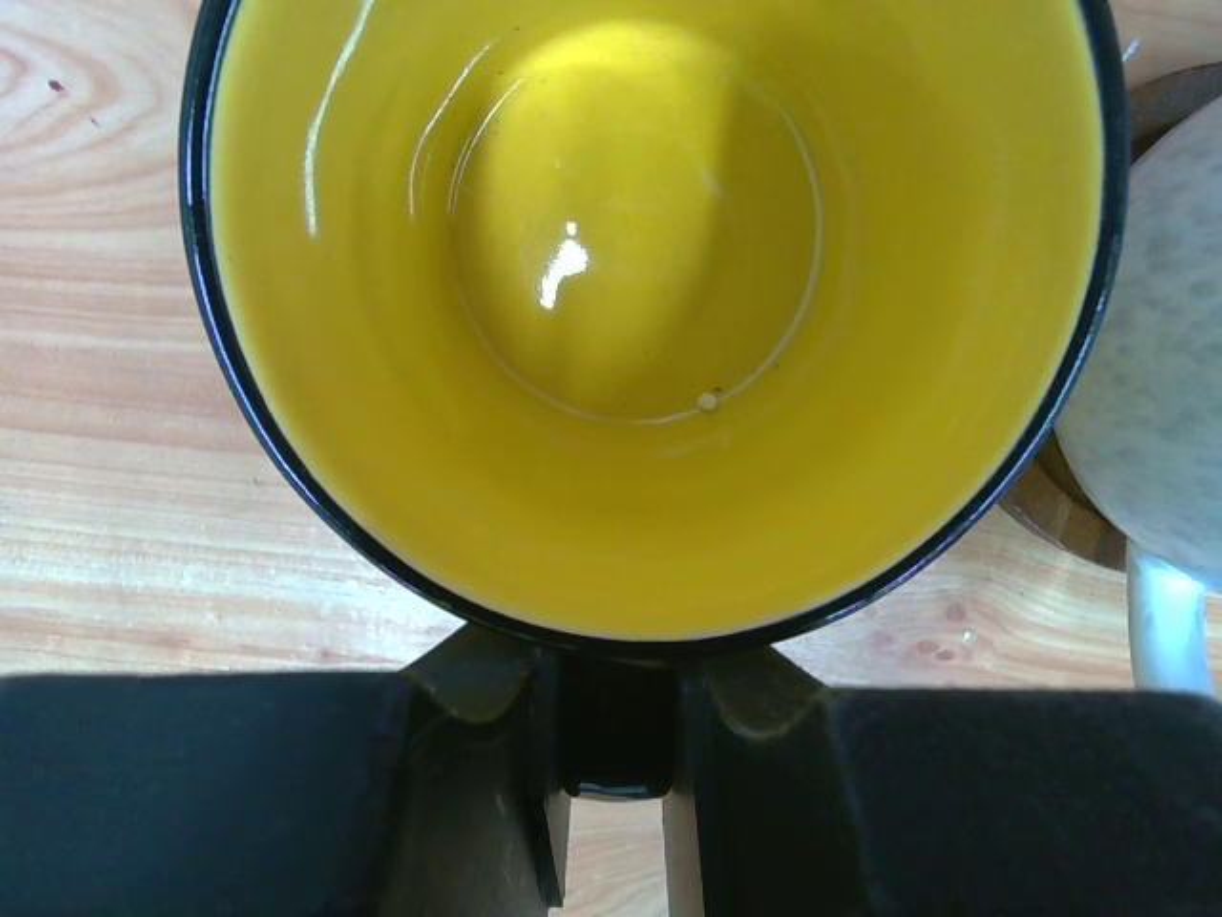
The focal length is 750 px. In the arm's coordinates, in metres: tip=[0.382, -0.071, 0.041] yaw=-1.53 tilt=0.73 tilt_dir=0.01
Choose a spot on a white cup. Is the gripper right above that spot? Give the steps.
White cup: at (1165, 344)
Going straight down, the gripper lands at: (618, 557)
Gap right in the picture ≈ 0.081 m
Gap up in the picture ≈ 0.044 m
Picture right, in the arm's axes = (cos(yaw), sin(yaw)) = (cos(-1.53), sin(-1.53)) = (0.041, -0.999)
Picture up, in the arm's axes = (-sin(yaw), cos(yaw)) = (0.999, 0.041)
Move = gap right * picture right + gap up * picture up = 0.081 * (0.041, -0.999) + 0.044 * (0.999, 0.041) = (0.047, -0.079) m
Target = tip + move = (0.382, -0.071) + (0.047, -0.079) = (0.429, -0.150) m
Length of the move = sqrt(0.047^2 + (-0.079)^2) = 0.092 m
Lined up (within 0.02 m)? 0.092 >= 0.02, so no
